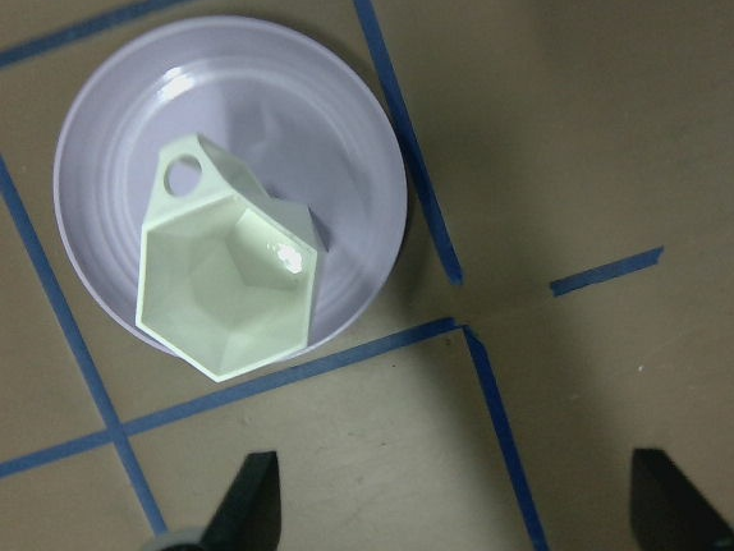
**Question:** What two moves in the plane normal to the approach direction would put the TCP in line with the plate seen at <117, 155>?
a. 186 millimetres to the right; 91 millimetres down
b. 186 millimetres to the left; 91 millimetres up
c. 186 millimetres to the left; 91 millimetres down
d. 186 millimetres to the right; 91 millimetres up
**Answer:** b. 186 millimetres to the left; 91 millimetres up

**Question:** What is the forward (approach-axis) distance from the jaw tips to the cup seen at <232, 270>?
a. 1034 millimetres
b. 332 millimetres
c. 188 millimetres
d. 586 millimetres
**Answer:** c. 188 millimetres

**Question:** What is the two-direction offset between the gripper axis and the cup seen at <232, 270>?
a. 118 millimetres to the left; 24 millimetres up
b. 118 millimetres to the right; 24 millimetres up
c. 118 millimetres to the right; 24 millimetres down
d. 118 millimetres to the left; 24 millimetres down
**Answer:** a. 118 millimetres to the left; 24 millimetres up

